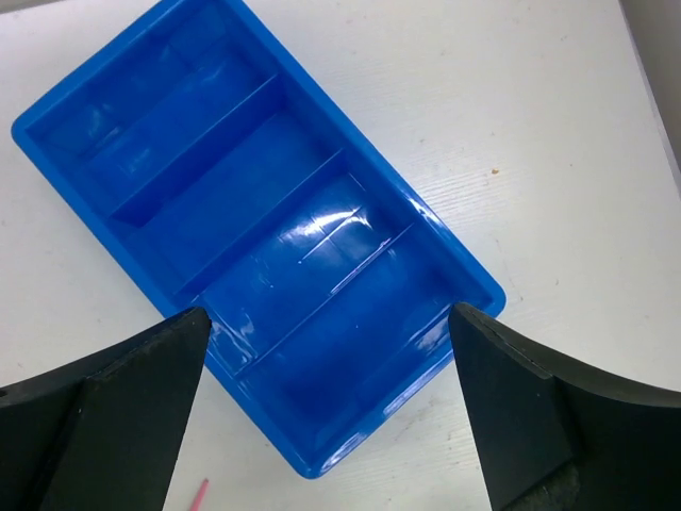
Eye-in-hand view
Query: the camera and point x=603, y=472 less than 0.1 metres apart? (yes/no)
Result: Yes.
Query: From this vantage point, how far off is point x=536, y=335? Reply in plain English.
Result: 0.388 metres or so.
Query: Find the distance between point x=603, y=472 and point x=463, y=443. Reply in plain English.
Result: 0.353 metres or so.
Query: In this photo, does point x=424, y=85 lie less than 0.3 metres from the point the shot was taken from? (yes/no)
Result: No.
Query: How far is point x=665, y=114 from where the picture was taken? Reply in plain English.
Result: Point x=665, y=114 sits about 0.409 metres away.
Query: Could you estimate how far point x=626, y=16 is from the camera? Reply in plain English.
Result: Approximately 0.417 metres.
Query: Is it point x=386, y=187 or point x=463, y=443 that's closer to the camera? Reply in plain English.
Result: Closer: point x=386, y=187
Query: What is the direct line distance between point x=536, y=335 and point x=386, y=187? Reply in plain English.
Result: Roughly 0.204 metres in a straight line.
